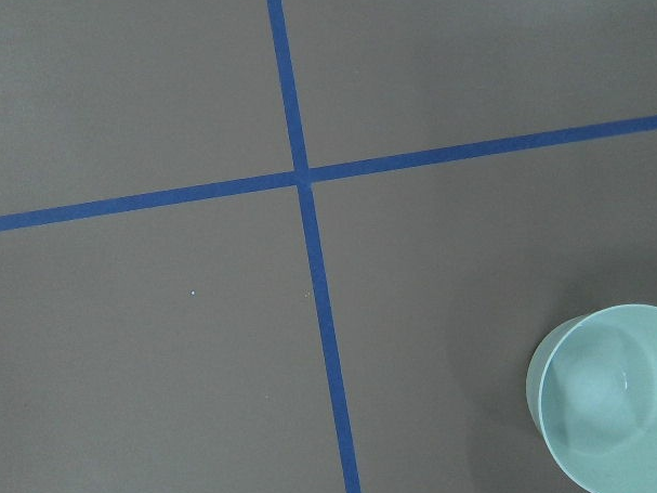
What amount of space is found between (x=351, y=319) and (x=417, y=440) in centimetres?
9.7

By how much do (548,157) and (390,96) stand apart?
120 millimetres

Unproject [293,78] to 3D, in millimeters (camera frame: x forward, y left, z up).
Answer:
(352, 24, 117)

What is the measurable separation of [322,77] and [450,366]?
22.2cm

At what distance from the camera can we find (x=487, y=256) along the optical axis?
355 mm

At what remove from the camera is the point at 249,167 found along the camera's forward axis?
350 millimetres

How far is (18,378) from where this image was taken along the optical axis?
34.1 centimetres

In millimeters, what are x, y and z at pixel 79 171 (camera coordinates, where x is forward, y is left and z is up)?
(345, 171, 51)

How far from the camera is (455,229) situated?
0.355 m

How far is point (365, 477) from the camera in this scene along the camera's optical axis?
0.350 m

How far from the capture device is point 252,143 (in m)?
0.350

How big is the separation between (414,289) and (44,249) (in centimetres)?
25.6

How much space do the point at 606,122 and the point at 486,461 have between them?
0.837ft

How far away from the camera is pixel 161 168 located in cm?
34.7

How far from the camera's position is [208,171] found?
0.348 metres

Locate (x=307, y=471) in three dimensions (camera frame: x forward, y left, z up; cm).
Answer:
(34.8, 1.4, -15.6)

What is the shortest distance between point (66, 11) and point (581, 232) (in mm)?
393

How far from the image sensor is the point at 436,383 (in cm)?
35.3
